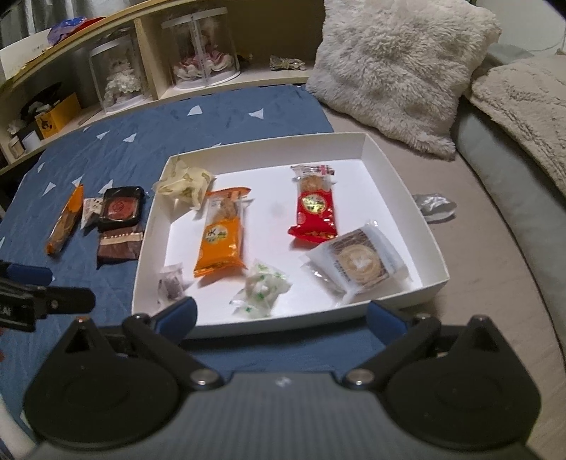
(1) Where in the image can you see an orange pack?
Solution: (221, 237)
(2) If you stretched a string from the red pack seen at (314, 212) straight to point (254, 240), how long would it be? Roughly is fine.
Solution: 8cm.
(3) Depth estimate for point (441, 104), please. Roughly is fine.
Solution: 38cm.
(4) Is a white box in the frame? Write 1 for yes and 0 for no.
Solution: 1
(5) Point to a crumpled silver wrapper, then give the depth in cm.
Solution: (433, 205), 36cm
